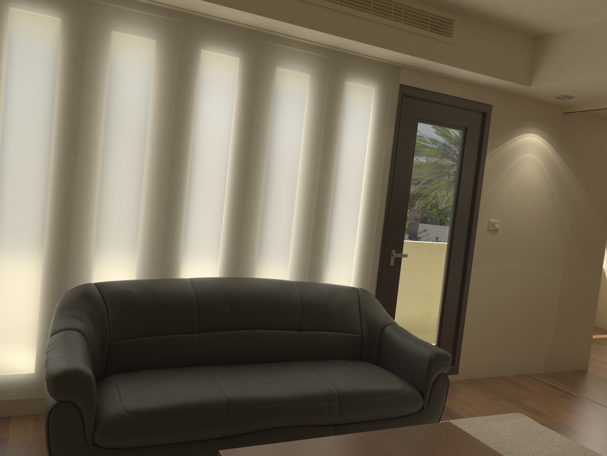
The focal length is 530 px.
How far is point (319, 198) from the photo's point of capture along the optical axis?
12.9ft

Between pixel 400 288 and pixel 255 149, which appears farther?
pixel 400 288

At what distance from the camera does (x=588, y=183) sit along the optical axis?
5.26 m

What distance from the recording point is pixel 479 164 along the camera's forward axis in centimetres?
461

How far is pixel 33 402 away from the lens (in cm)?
323

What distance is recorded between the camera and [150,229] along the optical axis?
3.41 metres

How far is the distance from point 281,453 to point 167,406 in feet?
2.37

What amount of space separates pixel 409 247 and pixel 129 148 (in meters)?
2.39

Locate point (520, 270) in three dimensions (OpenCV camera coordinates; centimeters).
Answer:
(205, 40, 497)

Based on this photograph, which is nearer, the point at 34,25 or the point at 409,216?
the point at 34,25

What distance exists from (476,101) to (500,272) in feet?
5.14

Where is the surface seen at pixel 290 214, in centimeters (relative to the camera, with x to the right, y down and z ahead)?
(-10, -10, 384)

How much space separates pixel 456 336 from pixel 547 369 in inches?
51.0

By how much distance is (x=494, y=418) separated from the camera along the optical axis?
3955 mm

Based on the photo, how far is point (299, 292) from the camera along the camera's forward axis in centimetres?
356

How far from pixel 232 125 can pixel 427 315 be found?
2.37 m

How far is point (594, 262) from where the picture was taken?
17.8ft

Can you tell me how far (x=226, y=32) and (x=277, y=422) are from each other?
246cm

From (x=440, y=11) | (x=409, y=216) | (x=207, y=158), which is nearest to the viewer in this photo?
(x=207, y=158)

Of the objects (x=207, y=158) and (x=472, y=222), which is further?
(x=472, y=222)

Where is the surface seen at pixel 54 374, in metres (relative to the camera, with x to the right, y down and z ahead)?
(-1.09, 0.65, 2.31)

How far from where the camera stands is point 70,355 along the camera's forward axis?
2.49 meters

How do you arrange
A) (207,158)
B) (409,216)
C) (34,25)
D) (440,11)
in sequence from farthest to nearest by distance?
(409,216) → (440,11) → (207,158) → (34,25)
